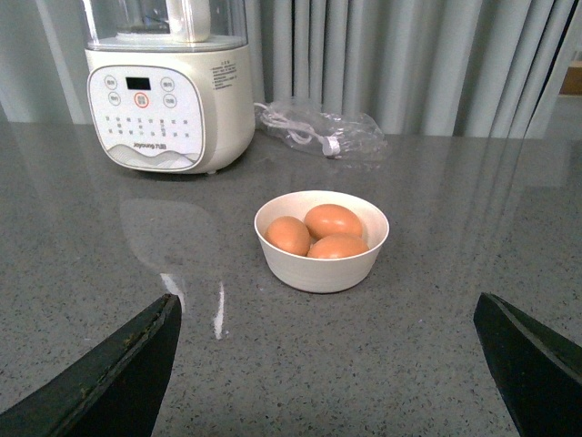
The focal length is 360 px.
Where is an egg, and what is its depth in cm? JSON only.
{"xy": [287, 234], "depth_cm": 31.4}
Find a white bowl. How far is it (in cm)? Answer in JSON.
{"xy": [312, 275], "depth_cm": 29.0}
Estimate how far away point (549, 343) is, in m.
0.077
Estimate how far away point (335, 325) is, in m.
0.281
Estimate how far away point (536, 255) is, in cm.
36.2
